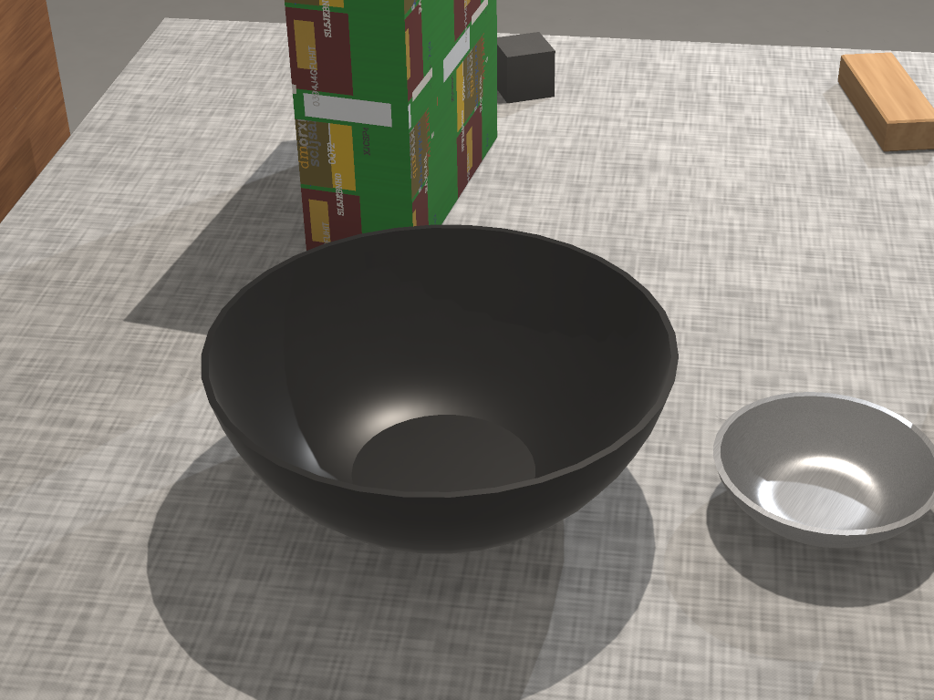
By my estimate, the surface at (532, 618) is 59 cm from the camera.
In terms of distance to the camera, between the block located at (525, 67) and the surface at (438, 298) the larger belongs to the block located at (525, 67).
The distance from the camera to the bowl located at (440, 383) is 70 cm.
From the lens, the surface at (464, 408) is about 69 cm away.
Relative to the camera, the surface at (296, 9) sits at a depth of 74 cm.
